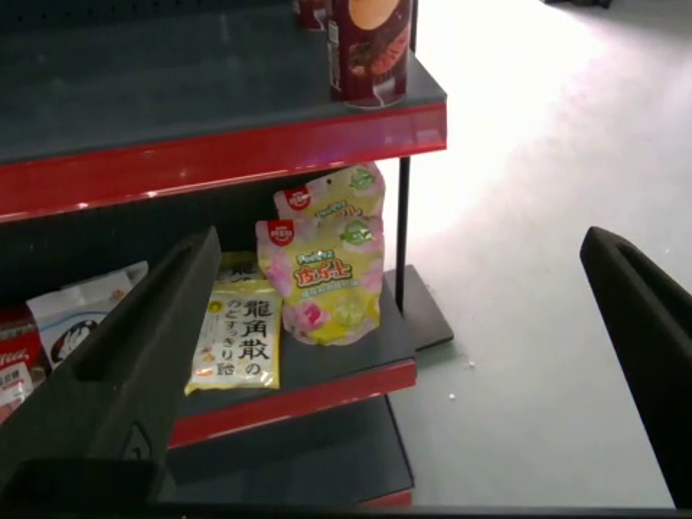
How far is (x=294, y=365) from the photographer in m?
0.710

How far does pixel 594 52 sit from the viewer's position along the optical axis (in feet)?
8.591

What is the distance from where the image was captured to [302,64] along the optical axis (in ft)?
1.494

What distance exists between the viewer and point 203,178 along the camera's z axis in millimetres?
380

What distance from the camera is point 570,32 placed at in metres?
2.774

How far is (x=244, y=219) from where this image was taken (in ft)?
2.660

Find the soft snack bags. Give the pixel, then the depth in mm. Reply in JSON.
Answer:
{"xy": [320, 253], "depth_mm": 639}

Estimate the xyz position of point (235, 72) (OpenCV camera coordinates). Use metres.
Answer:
(-0.104, -0.176, 0.448)

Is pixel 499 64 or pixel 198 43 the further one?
pixel 499 64

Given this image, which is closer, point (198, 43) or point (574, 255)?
point (198, 43)

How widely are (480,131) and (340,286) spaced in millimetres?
1685

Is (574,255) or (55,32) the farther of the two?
(574,255)

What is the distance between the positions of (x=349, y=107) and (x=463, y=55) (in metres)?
2.484

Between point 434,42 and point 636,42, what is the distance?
1213 mm

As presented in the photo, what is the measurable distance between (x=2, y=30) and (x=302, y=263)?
0.439m

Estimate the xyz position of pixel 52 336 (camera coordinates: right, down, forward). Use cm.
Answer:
(-43.1, 11.4, 70.1)

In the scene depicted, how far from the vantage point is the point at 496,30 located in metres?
2.761

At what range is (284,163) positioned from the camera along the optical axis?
1.278 ft
